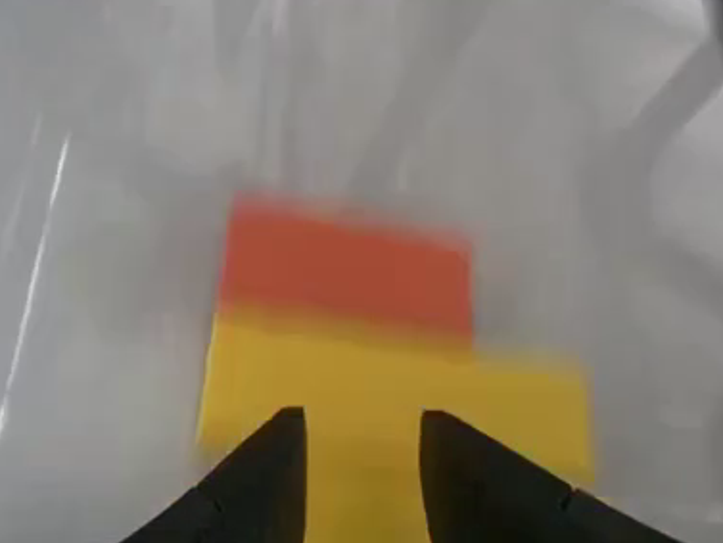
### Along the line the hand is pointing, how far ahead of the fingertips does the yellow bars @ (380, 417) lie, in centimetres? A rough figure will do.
3

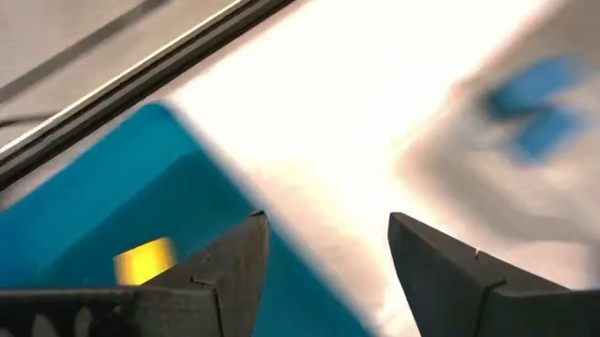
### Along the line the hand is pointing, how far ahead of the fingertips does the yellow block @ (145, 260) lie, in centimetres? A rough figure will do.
11

